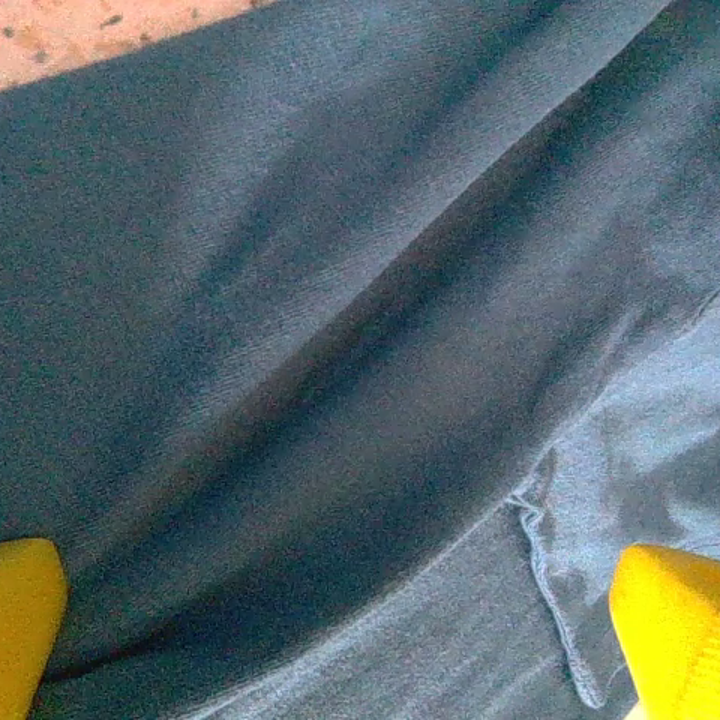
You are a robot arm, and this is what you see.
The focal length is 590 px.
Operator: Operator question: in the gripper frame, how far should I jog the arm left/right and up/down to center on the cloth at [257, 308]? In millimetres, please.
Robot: In the gripper's own frame, pointing the fingers straight at the cloth at [257, 308] calls for a shift of 13 mm to the left and 36 mm up.
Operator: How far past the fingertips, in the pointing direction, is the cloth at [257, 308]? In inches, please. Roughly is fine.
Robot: Around 1 in forward.
